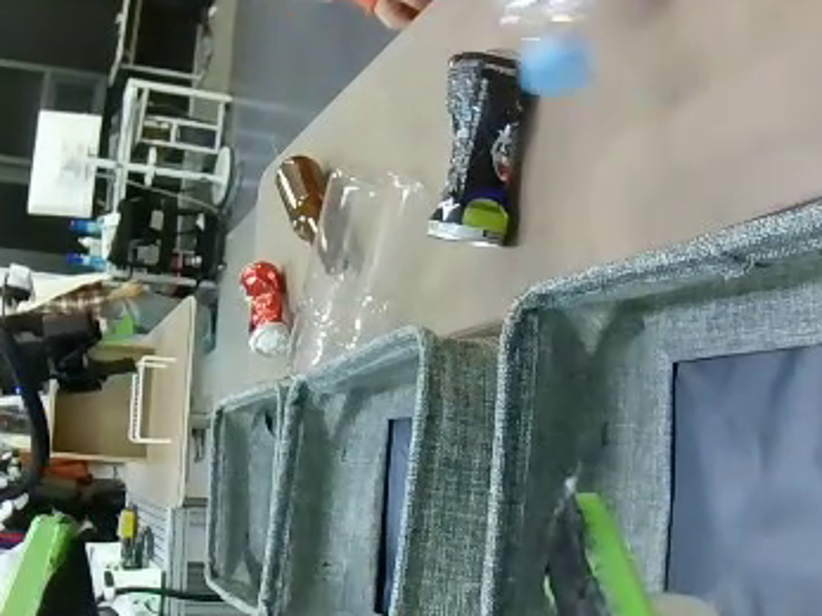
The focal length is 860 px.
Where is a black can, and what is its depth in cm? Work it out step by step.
Position in the image: (486, 100)
Opposite edges: (467, 243), (491, 52)
Size in the image = √((491 - 467)² + (243 - 52)²) = 193 px
Physical size ≈ 12.7 cm
Depth = focal length · physical size / size in the image = 860 · 12.7 / 193 = 56.6 cm
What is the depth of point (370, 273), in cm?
80.6
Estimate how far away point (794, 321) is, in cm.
31.8
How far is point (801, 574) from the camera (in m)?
0.298
